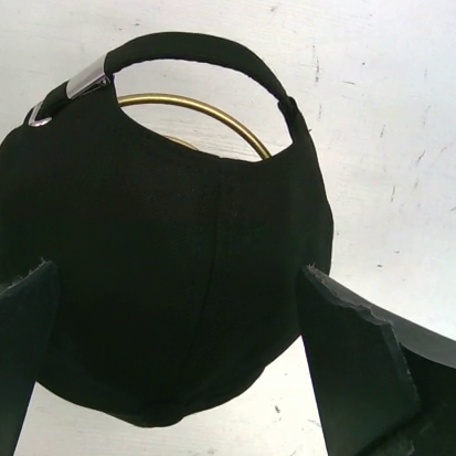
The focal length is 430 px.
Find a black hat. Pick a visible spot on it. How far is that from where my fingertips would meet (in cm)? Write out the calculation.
Where the fingertips would meet: pixel (176, 276), depth ~ 14.9 cm
Black hat: pixel (178, 244), depth ~ 14.6 cm
Ahead = object depth - fingertip depth = 14.6 - 14.9 = -0.3 cm
Right of the fingertips ~ 0.1 cm
Down from the fingertips ~ -1.1 cm
Straight-line distance = sqrt(ahead**2 + right**2 + down**2) = sqrt((-0.3)**2 + 0.1**2 + (-1.1)**2) = 1.1 cm
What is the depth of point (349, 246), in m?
0.408
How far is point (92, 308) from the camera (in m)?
0.157
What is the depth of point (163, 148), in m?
0.148
